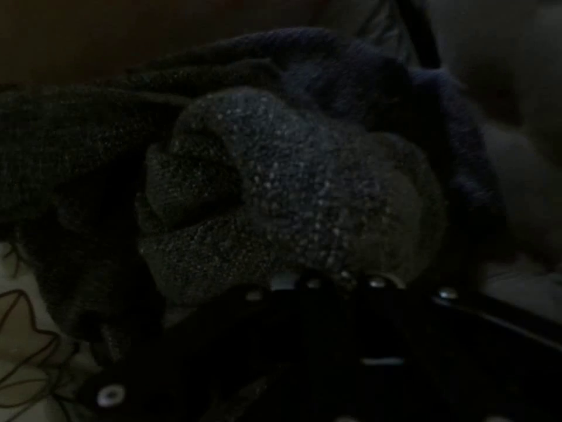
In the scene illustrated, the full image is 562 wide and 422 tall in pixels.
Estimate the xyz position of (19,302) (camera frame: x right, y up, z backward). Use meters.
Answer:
(-0.214, -0.075, -0.335)

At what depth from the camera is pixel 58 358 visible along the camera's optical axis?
0.355 m

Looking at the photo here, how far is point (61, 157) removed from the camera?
18.4 centimetres

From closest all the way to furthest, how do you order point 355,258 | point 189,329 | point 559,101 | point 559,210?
point 189,329 < point 355,258 < point 559,101 < point 559,210

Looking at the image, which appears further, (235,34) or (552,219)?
(235,34)

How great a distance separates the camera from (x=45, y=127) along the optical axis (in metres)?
0.183

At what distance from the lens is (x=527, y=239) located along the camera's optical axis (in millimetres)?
410

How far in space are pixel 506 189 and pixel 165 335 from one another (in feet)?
1.310

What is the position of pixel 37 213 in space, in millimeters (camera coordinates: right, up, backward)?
(-118, -1, -199)

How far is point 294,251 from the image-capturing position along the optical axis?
13.5 cm

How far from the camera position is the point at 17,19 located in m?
0.414

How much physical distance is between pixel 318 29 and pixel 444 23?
0.394ft

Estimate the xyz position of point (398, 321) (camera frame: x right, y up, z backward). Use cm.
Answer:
(2.7, -2.6, -10.4)

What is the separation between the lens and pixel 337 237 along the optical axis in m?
0.130

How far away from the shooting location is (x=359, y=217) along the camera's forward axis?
132 mm

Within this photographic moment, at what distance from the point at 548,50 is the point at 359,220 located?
26.2 centimetres

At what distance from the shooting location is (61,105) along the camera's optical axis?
0.182 metres

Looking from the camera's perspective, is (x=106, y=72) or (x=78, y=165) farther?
(x=106, y=72)

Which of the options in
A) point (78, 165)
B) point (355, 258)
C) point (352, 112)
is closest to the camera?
point (355, 258)

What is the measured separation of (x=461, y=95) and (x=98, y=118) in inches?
14.48

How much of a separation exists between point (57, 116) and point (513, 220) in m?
0.398

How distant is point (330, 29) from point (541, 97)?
0.658ft
